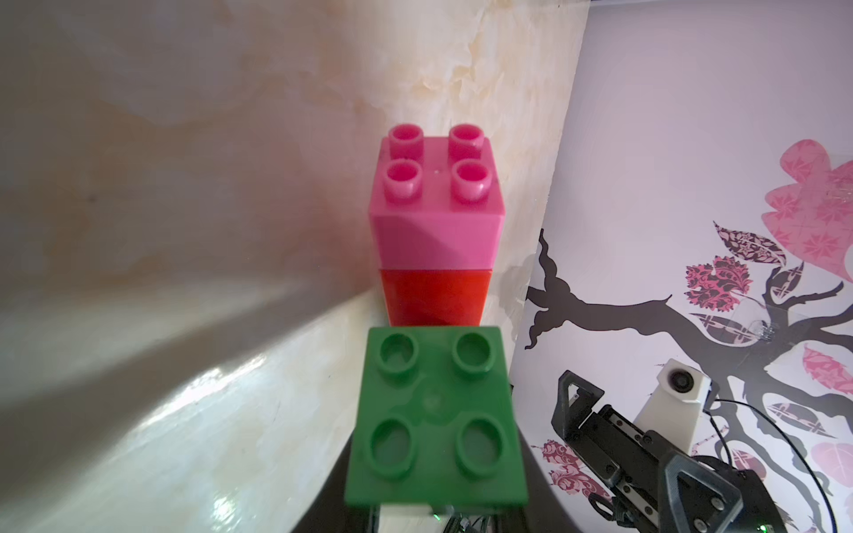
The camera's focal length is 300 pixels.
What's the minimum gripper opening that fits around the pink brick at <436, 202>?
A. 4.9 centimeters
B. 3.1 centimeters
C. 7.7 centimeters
B

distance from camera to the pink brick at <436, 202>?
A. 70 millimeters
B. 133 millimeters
A

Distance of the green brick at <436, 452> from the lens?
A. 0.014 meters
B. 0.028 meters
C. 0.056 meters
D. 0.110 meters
C

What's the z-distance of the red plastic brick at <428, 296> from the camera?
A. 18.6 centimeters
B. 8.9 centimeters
B

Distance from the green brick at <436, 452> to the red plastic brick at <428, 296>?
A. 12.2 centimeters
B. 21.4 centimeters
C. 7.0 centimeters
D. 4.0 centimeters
D

